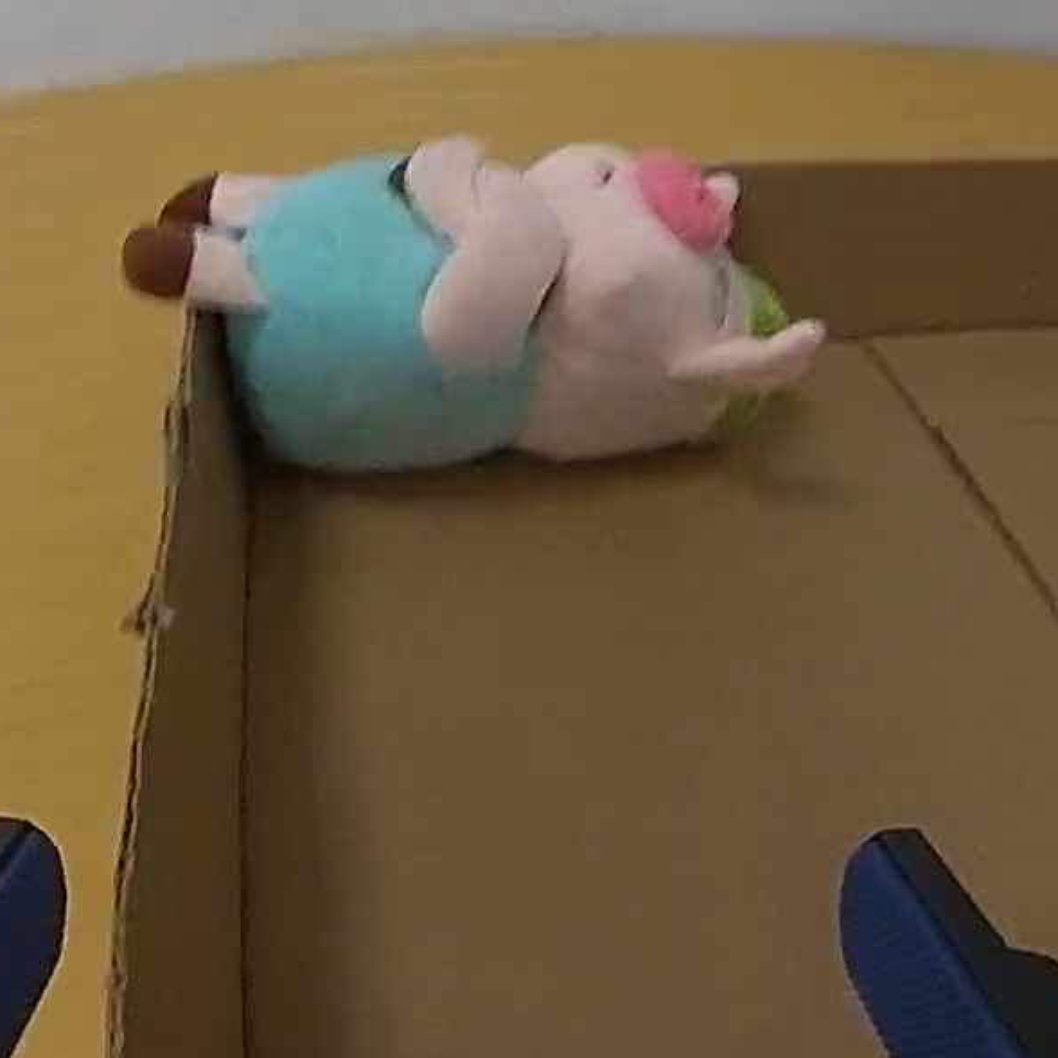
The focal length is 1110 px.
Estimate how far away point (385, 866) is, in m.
0.254
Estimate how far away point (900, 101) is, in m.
0.698
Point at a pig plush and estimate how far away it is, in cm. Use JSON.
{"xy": [437, 306], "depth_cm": 29.5}
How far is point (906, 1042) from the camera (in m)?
0.092
